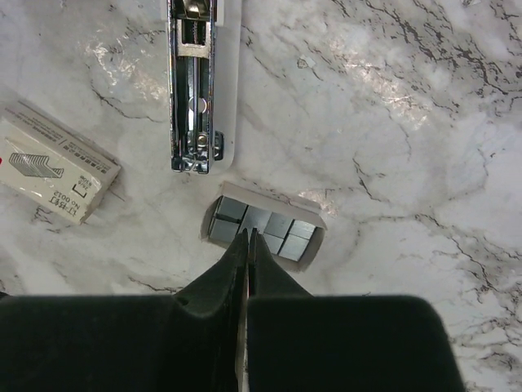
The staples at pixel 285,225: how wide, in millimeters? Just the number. 11
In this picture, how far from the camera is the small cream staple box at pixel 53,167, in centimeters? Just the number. 14.3
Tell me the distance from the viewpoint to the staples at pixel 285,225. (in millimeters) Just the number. 163
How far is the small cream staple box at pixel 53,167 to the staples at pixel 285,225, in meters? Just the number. 0.112
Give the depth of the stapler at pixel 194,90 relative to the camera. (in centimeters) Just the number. 11.8
